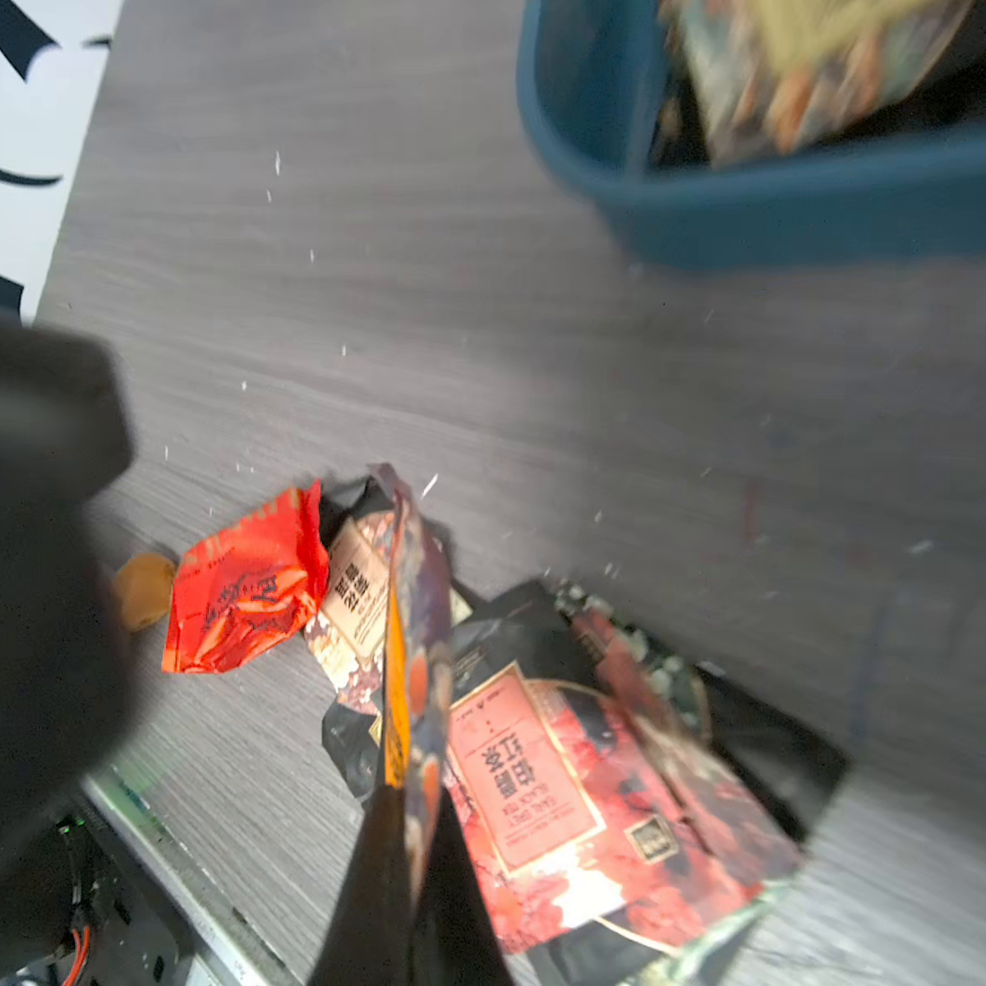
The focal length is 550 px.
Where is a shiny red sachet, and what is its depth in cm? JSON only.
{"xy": [255, 573], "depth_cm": 23.5}
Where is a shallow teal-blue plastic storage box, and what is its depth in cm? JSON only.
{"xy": [907, 196], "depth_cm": 11.3}
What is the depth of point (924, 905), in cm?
13.7
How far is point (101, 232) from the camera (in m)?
0.409
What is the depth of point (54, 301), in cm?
43.6
